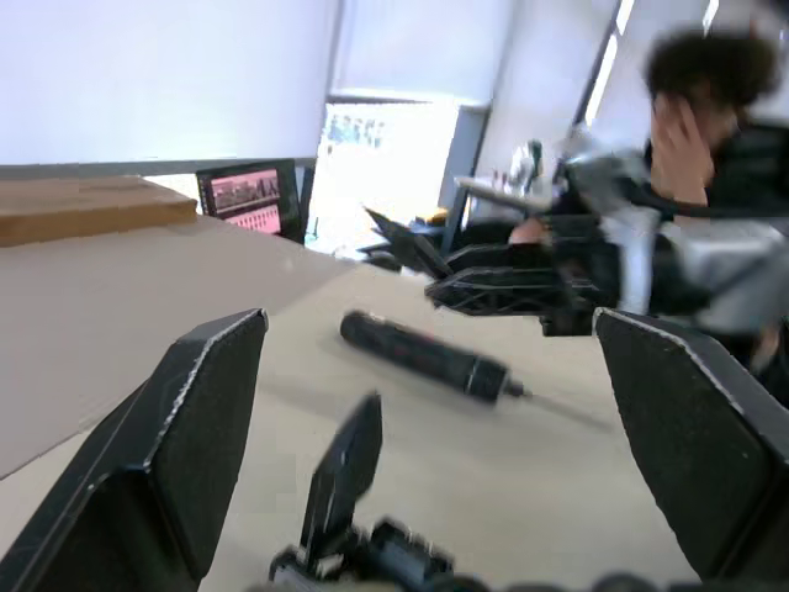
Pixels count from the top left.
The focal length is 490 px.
Prompt: Okay, and how long is the long black cylindrical electric screwdriver seen at (425,355) (cm)?
Response: 19.0

Prompt: Is the width of the long black cylindrical electric screwdriver seen at (425,355) above 7 centimeters?
Response: No

